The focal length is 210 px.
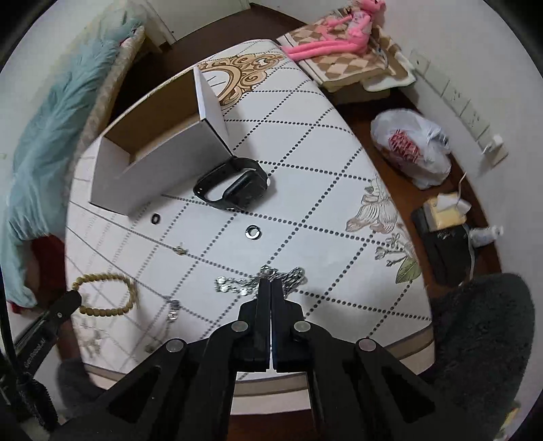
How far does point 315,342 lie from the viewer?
6.7 centimetres

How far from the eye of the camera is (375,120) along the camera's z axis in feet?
1.868

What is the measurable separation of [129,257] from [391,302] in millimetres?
304

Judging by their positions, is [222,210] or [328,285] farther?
[222,210]

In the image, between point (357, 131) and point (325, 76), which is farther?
point (357, 131)

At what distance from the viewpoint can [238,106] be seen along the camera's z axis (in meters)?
0.239

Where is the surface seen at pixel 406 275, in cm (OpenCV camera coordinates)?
(12.0, 4.0, 15.3)

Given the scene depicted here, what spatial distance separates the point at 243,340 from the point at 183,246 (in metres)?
0.163

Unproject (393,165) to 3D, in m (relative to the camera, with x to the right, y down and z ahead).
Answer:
(0.395, -0.207, 0.561)

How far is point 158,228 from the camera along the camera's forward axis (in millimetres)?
226

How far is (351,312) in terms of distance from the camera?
16.0 cm

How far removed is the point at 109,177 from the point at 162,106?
0.122 m

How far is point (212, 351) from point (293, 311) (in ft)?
0.142

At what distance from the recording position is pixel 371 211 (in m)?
0.173

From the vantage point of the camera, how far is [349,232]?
175 mm

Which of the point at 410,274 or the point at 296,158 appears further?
the point at 296,158

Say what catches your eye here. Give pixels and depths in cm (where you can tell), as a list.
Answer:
- small metal ring [253,231]
- silver chain [274,274]
- whole ring [108,294]
- tiny gold earring [180,250]: 21.2 cm
- black watch [234,185]: 17.4 cm

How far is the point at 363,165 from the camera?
183 mm
